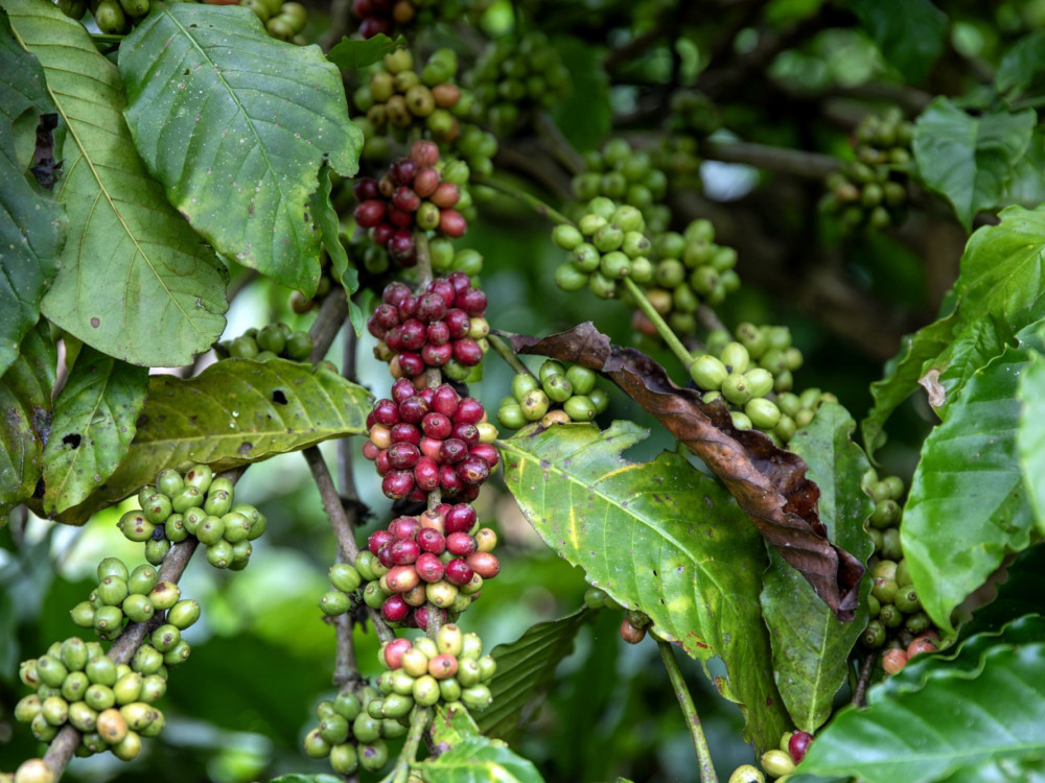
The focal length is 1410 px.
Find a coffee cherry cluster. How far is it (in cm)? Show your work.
Position in the image: (893, 584)
Edge pixels: (873, 469), (902, 667)
Apparent span = √((902 - 873)² + (667 - 469)²) = 200 px
Actual span ≈ 9.2 cm
Depth = focal length × actual span / apparent span = 1410 × 9.2 / 200 = 64.9 cm
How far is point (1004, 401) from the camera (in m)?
0.588
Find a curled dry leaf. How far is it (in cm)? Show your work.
Position in the image: (727, 457)
Edge pixels: (571, 329), (859, 579)
Apparent span = √((859 - 571)² + (579 - 329)²) = 381 px
Actual span ≈ 17.4 cm
Depth = focal length × actual span / apparent span = 1410 × 17.4 / 381 = 64.4 cm
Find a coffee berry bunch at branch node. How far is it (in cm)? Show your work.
Position in the image: (194, 517)
Edge pixels: (124, 514), (264, 529)
Apparent span = √((264 - 124)² + (529 - 514)²) = 141 px
Actual span ≈ 6.3 cm
Depth = focal length × actual span / apparent span = 1410 × 6.3 / 141 = 63.0 cm
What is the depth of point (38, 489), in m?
0.638
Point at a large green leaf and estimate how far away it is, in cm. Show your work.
Position in the image: (656, 547)
Edge pixels: (543, 431), (785, 726)
Apparent span = √((785 - 543)² + (726 - 431)²) = 382 px
Actual span ≈ 17.4 cm
Depth = focal length × actual span / apparent span = 1410 × 17.4 / 382 = 64.2 cm
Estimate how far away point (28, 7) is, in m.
0.635
